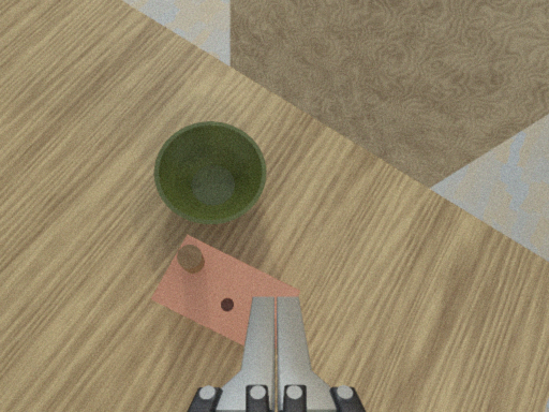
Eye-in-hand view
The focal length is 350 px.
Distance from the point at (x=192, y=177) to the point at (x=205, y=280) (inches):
4.2 inches
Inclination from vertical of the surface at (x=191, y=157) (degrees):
36 deg
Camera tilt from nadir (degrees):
18 deg
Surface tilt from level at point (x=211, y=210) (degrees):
54 deg
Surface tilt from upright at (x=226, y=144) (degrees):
34 deg
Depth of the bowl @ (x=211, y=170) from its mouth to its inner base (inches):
1.2 inches
